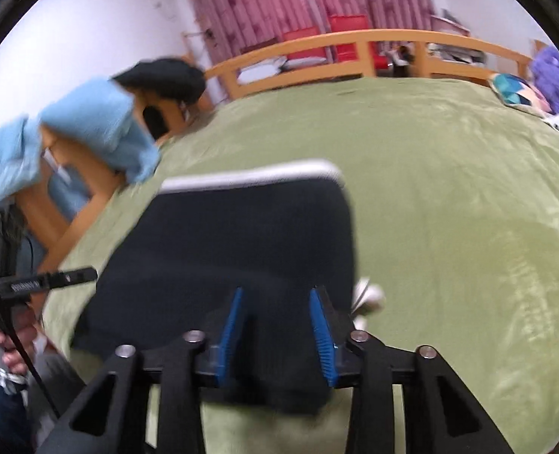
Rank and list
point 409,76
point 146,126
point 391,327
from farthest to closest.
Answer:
point 409,76 > point 146,126 > point 391,327

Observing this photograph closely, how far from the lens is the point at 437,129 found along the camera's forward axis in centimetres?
41.2

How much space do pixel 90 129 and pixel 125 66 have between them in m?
1.235

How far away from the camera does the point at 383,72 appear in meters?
1.332

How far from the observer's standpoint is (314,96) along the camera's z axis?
0.786m

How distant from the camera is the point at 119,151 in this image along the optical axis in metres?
0.603

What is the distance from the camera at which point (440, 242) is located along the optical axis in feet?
0.721

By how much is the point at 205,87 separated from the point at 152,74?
10.01 inches

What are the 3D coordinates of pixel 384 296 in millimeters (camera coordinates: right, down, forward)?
(100, 66, 198)

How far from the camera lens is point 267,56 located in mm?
865

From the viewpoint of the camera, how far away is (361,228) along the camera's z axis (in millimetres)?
271

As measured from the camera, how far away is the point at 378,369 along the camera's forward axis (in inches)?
2.29

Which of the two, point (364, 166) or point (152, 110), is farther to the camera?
point (152, 110)

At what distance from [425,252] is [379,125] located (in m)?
0.385

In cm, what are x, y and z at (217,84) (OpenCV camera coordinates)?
(-65.0, -150.6, 206.0)

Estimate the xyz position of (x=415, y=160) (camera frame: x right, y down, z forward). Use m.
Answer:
(0.238, -0.118, 0.347)

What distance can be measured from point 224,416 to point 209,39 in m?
2.840

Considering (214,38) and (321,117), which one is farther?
(214,38)

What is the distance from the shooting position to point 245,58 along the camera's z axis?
2.892 ft

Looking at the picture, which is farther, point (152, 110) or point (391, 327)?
point (152, 110)

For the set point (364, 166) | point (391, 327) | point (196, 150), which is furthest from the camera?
point (196, 150)

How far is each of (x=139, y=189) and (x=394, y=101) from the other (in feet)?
2.775

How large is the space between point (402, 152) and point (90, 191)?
87.8 cm
